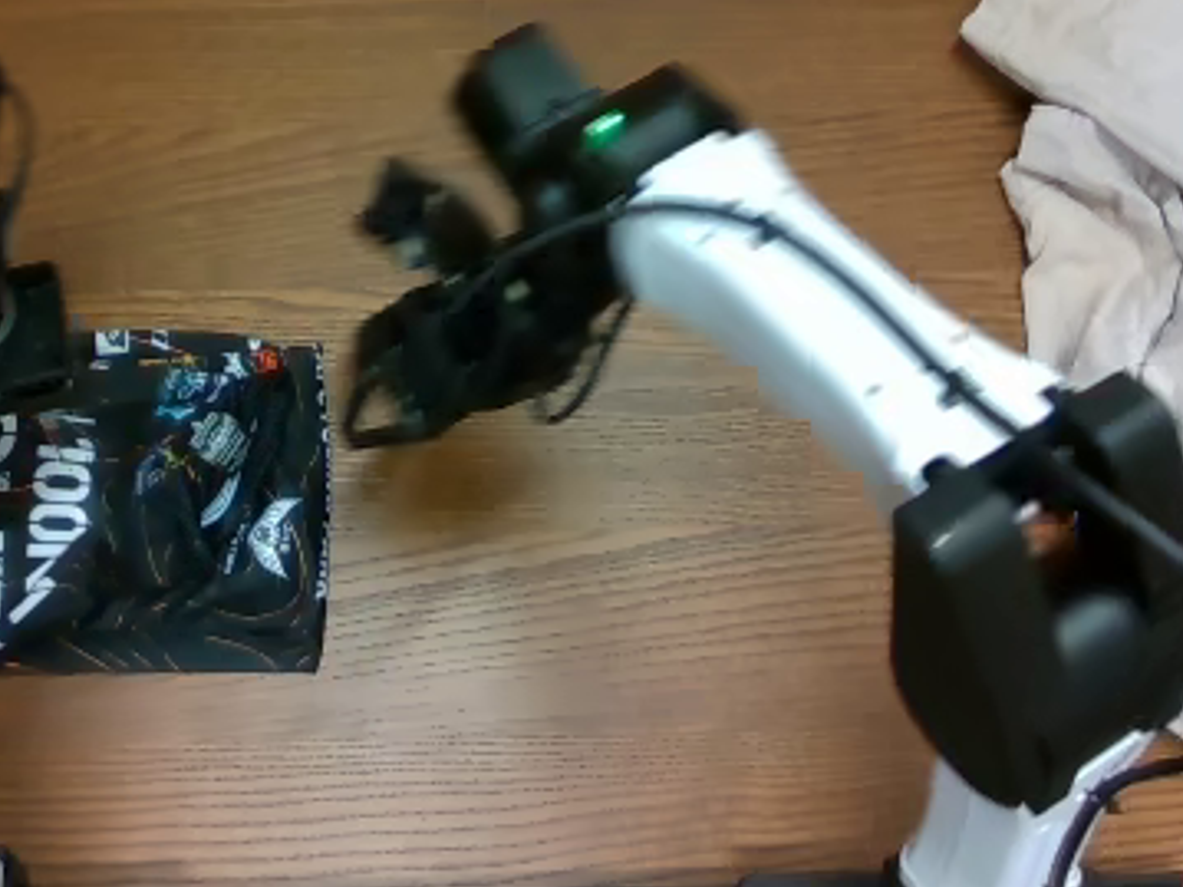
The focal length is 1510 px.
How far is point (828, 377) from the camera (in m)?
0.512
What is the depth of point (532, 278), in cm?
70.5
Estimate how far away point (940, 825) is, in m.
0.627
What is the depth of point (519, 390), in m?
0.746
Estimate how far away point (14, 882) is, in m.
0.702
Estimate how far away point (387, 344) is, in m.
0.733
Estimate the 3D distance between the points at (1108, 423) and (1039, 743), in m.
0.104
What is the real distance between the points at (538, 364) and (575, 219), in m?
0.141
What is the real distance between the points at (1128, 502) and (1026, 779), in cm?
9.4
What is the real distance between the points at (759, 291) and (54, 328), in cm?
35.0
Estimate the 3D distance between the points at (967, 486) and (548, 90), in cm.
29.0
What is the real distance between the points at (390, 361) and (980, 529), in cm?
33.5
